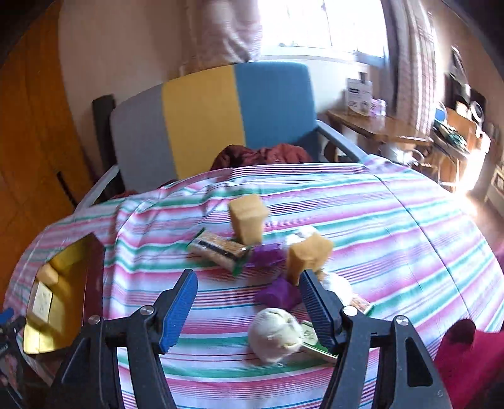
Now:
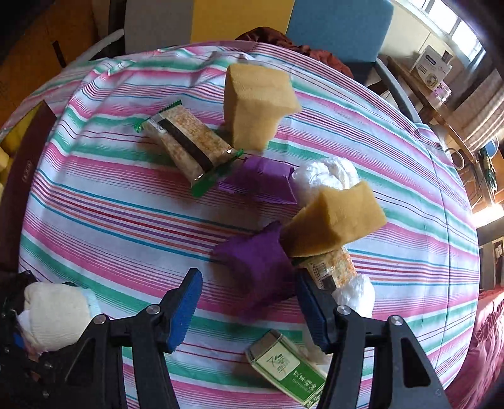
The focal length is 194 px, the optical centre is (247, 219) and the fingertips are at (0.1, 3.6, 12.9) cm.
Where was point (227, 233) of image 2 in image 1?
[258, 289]
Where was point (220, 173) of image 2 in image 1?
[243, 260]
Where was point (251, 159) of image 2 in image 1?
[257, 248]
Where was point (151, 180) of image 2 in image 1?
[205, 275]
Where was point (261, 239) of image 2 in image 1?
[275, 282]
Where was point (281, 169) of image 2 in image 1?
[273, 246]
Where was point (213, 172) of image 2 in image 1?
[240, 261]
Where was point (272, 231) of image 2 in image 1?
[279, 278]
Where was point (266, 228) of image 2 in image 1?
[277, 278]
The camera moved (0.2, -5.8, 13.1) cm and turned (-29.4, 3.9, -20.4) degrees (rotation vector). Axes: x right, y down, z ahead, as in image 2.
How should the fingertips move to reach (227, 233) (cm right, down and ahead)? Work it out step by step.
Same point in image 1: (258, 289)
Lens distortion: too large to triangulate
Depth ≈ 15.9 cm
Right of the camera = (x − centre x) × depth / focal length = (227 − 247) × 15.9 / 194 = -1.6 cm
Down from the camera = (y − centre y) × depth / focal length = (233 − 219) × 15.9 / 194 = 1.1 cm
Offset = (right, down, depth) − fingertips = (-1.6, 1.1, 15.9) − (0.1, 3.6, 12.9) = (-1.7, -2.5, 3.0) cm
Would closing now pinch that exact spot? no
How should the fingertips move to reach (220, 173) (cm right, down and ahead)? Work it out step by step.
Same point in image 1: (243, 260)
Lens distortion: too large to triangulate
Depth ≈ 16.1 cm
Right of the camera ≈ -2.3 cm
Down from the camera ≈ -4.0 cm
Offset = (right, down, depth) − fingertips = (-2.3, -4.0, 16.1) − (0.1, 3.6, 12.9) = (-2.4, -7.6, 3.2) cm
Would closing now pinch that exact spot? no
